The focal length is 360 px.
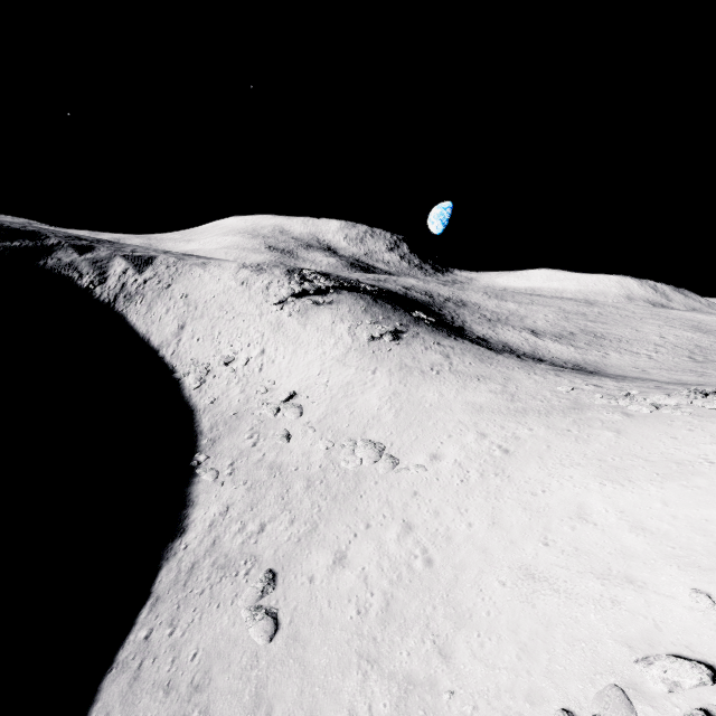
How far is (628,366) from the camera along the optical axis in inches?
1662

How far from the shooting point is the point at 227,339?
38531mm

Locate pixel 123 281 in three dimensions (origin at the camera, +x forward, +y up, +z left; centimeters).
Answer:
(4262, 912, 2791)

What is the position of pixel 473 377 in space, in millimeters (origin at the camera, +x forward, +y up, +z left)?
(30500, -1668, -9865)

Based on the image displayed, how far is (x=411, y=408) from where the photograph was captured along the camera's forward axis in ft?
88.6

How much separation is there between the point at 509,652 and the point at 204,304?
41790 mm

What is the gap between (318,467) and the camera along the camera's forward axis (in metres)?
22.8

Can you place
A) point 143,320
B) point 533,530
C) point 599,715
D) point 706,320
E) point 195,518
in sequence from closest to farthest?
point 599,715 < point 533,530 < point 195,518 < point 143,320 < point 706,320

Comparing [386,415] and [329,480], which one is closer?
[329,480]

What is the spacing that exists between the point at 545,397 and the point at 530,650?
698 inches

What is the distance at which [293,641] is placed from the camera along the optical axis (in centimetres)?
1198

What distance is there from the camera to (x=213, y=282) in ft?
148

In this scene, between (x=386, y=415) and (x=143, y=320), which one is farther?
(x=143, y=320)

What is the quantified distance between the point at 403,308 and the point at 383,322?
9.64 m

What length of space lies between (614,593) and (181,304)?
44.0m

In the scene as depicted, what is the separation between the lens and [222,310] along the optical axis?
41625 mm

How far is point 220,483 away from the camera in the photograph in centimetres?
2247

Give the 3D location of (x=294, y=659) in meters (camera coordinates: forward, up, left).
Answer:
(11.33, -9.54, 2.00)

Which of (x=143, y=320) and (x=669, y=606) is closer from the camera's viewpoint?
(x=669, y=606)

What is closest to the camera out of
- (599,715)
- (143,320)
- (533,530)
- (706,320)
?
(599,715)

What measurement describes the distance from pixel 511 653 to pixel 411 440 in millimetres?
13950

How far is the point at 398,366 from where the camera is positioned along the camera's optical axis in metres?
33.7

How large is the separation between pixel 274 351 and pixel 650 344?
53474 millimetres
